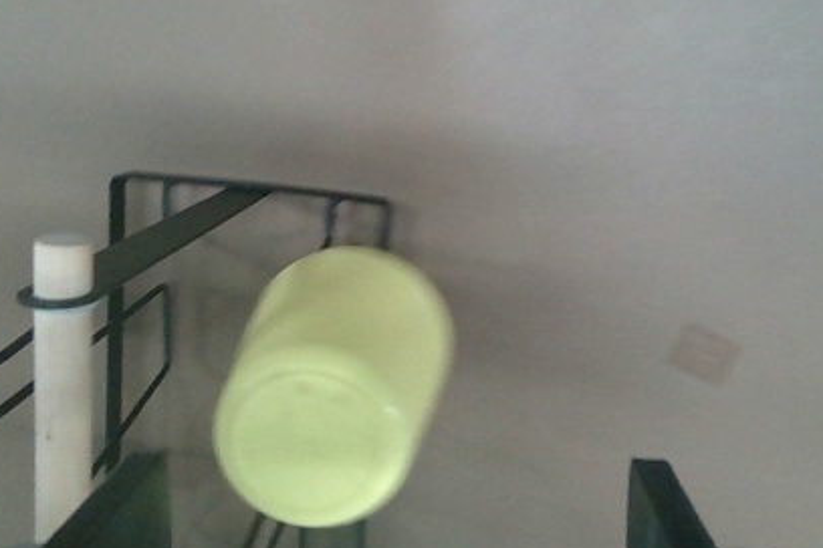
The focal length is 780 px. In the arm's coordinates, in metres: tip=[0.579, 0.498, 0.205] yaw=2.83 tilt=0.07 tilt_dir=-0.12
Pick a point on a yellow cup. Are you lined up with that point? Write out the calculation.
Yellow cup: pixel (325, 405)
Going straight down, the gripper lands at: (461, 262)
Error right in the picture ~ -0.028 m
Error up in the picture ~ -0.003 m
Picture right, in the arm's axes = (cos(yaw), sin(yaw)) = (cos(2.83), sin(2.83)) = (-0.952, 0.307)
Picture up, in the arm's axes = (-sin(yaw), cos(yaw)) = (-0.307, -0.952)
Move = error right * picture right + error up * picture up = -0.028 * (-0.952, 0.307) + (-0.003) * (-0.307, -0.952) = (0.028, -0.006) m
Goal = tip + move = (0.579, 0.498) + (0.028, -0.006) = (0.607, 0.492) m
Length of the move = sqrt(0.028**2 + (-0.006)**2) = 0.029 m
Lined up (within 0.02 m)? 0.029 >= 0.02, so no
